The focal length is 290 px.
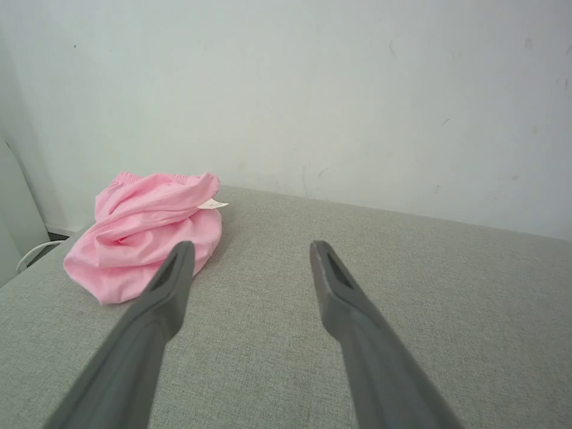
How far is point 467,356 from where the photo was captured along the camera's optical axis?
0.242m

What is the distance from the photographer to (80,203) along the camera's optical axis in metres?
0.840

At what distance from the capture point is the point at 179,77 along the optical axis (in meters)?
0.603

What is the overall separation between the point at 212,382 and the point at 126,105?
2.170 ft

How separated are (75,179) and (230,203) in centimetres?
62.3

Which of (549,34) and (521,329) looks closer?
(521,329)

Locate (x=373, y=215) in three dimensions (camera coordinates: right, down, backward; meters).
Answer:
(0.132, 0.002, -0.456)

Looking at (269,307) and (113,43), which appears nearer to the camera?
(269,307)

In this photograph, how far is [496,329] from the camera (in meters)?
0.269

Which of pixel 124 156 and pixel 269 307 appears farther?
pixel 124 156

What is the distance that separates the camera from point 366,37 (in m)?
0.514

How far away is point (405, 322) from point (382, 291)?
3.9 centimetres

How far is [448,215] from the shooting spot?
0.628m

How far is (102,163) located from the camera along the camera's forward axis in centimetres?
74.6

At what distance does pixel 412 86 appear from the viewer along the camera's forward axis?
535mm

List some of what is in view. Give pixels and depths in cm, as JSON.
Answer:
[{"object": "garment", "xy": [145, 233], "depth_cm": 29.0}]

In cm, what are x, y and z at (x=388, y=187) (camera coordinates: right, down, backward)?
(21.2, -5.5, -62.9)

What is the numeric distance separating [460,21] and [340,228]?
15.40 inches
